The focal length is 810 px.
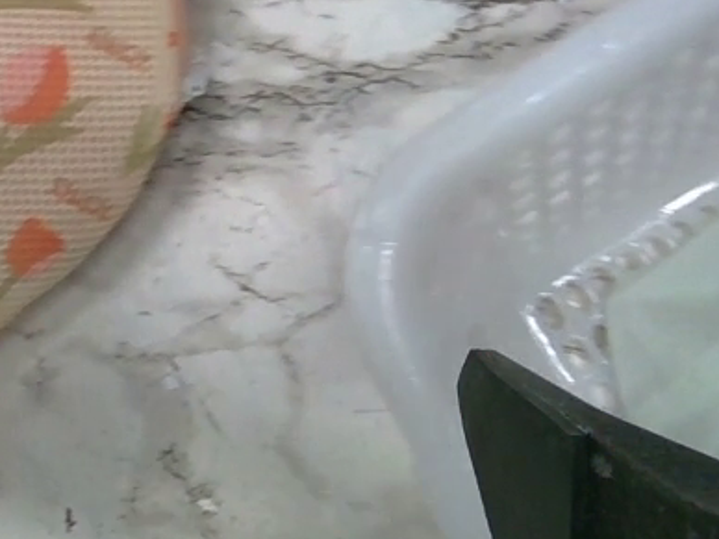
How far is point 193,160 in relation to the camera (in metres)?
0.290

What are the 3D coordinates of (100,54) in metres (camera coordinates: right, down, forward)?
(-0.086, -0.071, 0.257)

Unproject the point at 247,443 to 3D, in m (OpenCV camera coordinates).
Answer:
(-0.040, 0.062, 0.282)

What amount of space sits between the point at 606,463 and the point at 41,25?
228 millimetres

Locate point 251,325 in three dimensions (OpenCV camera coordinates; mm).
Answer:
(-39, 20, 284)

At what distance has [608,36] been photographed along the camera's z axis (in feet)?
0.576

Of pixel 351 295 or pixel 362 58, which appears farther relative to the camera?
pixel 362 58

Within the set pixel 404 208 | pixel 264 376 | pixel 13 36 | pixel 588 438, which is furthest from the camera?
pixel 264 376

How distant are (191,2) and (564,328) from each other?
0.176m

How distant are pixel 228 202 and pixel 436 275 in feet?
0.387

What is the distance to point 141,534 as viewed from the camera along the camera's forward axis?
283 millimetres

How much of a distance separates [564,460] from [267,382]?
18.7 centimetres

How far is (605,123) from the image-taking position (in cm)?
19.8

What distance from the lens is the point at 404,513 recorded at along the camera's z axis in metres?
0.275

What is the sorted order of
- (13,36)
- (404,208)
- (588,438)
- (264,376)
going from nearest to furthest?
(588,438) < (404,208) < (13,36) < (264,376)

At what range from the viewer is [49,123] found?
9.92 inches

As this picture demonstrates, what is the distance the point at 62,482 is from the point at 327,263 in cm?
12.8

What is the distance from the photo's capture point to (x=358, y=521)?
0.907 ft

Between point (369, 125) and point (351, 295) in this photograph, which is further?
point (369, 125)

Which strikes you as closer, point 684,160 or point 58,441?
point 684,160

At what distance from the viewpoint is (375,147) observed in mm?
284

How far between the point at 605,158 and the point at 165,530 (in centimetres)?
19.2

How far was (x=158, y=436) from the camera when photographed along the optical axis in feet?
0.936
